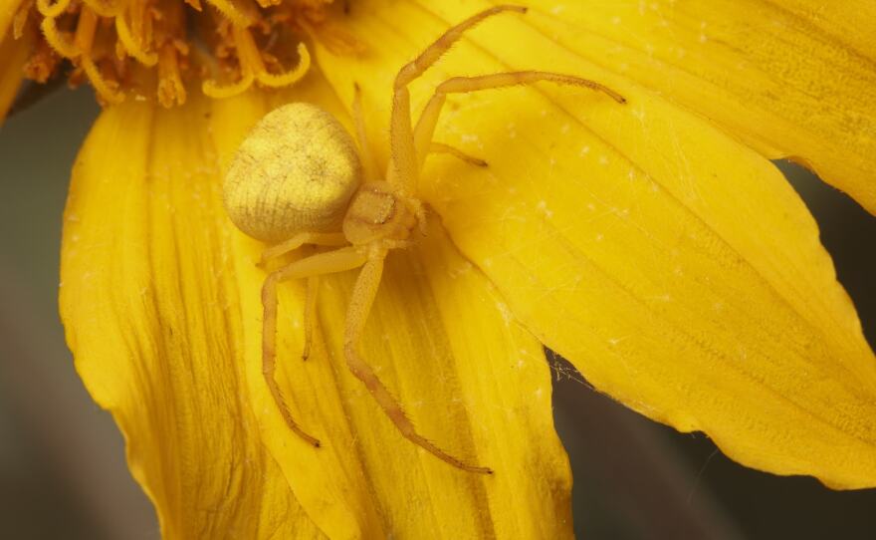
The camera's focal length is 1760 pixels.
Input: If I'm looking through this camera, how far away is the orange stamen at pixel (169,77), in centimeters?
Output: 8
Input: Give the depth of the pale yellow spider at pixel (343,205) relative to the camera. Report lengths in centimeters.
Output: 8
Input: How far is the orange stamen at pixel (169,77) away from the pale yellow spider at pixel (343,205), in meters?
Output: 0.01
